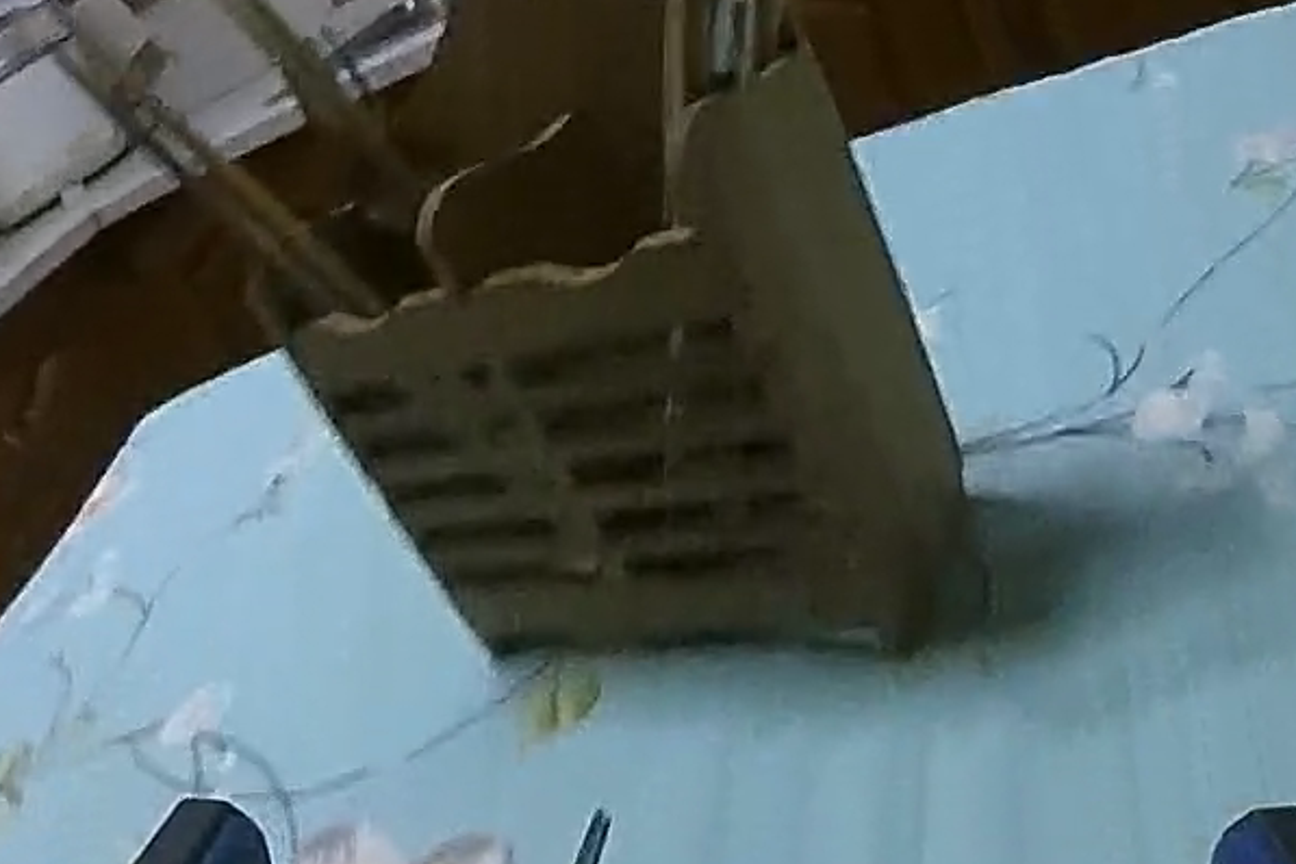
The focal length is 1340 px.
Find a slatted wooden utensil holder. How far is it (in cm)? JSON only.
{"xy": [634, 424], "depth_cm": 31.2}
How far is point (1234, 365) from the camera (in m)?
0.357
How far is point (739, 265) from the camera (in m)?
0.275
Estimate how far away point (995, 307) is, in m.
0.443
